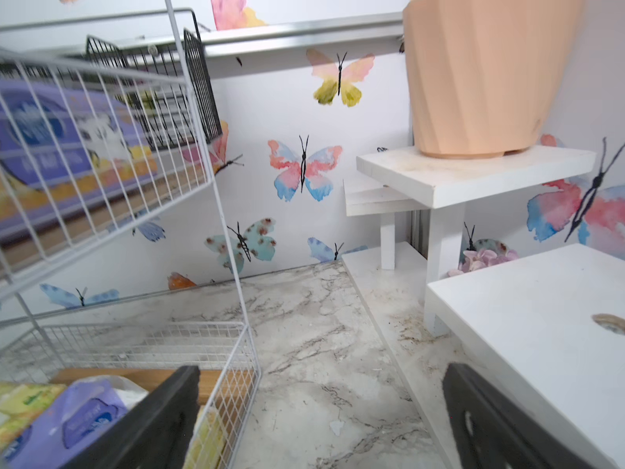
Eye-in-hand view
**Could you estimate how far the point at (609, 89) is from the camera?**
approx. 22.7 centimeters

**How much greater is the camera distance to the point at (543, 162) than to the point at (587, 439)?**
approx. 10.3 centimeters

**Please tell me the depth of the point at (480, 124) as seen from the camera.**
approx. 21.6 centimeters

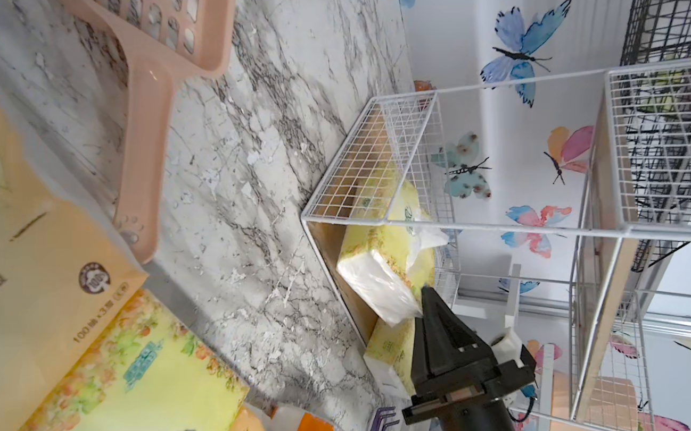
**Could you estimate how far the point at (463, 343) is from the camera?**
approx. 30.0 centimeters

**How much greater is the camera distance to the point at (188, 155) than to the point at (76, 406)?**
approx. 9.9 centimeters

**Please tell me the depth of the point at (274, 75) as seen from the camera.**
approx. 29.2 centimeters

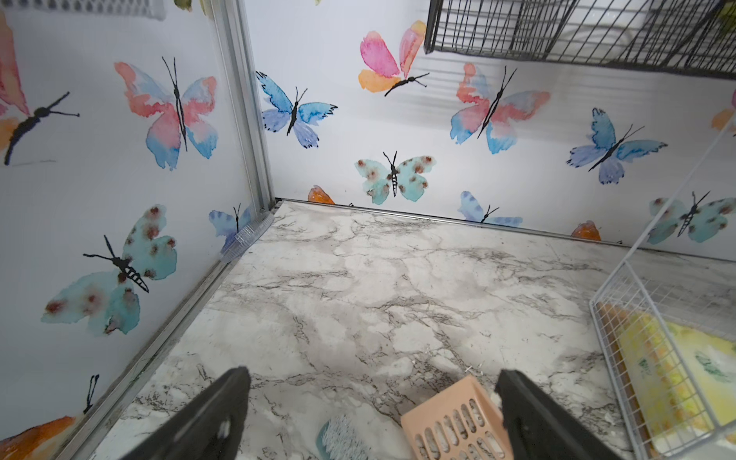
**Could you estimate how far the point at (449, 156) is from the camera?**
approx. 48.1 centimeters

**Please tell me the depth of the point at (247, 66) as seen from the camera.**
approx. 43.5 centimeters

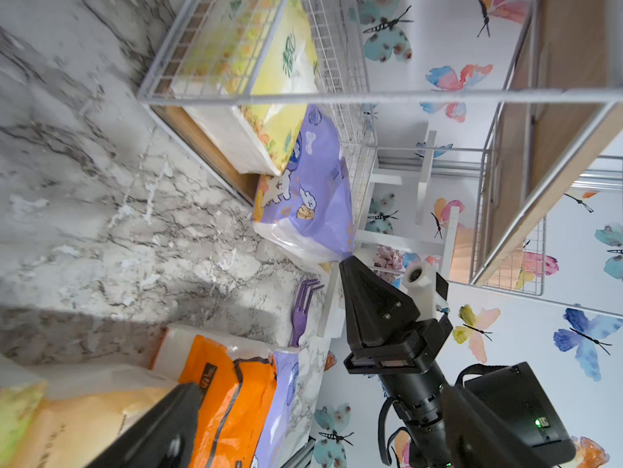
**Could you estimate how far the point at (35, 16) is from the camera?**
approx. 13.4 centimeters

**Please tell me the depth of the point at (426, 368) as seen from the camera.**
approx. 20.5 centimeters

